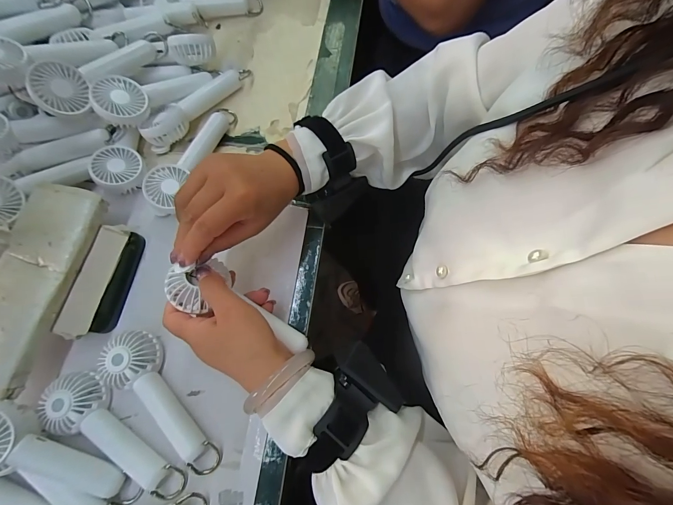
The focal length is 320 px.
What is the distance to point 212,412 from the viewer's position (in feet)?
1.064

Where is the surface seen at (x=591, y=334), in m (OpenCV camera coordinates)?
(0.118, 0.038, 0.147)

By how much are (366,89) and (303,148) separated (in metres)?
0.094

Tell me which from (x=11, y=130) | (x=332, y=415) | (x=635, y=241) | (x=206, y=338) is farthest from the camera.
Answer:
(x=11, y=130)

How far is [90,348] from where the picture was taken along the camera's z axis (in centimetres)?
34.9

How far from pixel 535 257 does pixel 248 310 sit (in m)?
0.215

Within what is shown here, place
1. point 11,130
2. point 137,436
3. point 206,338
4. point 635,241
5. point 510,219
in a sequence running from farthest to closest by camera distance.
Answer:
point 11,130 > point 137,436 > point 206,338 > point 510,219 > point 635,241

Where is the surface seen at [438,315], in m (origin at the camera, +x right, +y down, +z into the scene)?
(0.076, 0.047, 0.236)

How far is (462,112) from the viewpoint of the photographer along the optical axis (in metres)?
0.316

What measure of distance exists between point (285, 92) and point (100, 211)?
275mm

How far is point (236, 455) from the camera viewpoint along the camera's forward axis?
313 mm

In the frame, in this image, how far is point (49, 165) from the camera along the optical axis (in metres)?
0.379

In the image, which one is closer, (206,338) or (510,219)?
(510,219)

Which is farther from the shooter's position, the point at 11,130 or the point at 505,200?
the point at 11,130

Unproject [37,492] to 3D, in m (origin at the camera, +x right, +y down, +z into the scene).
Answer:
(-0.277, 0.222, 0.292)

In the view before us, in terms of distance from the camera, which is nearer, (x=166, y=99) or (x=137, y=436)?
(x=137, y=436)

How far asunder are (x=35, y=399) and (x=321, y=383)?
1.011 ft

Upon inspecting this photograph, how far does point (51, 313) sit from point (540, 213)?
0.438m

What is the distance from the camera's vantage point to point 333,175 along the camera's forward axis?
33.3 centimetres

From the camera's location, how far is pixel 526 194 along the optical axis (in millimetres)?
202

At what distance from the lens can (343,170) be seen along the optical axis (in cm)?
33.7

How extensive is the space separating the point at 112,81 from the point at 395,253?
1.796 feet

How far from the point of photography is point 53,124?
0.375 m
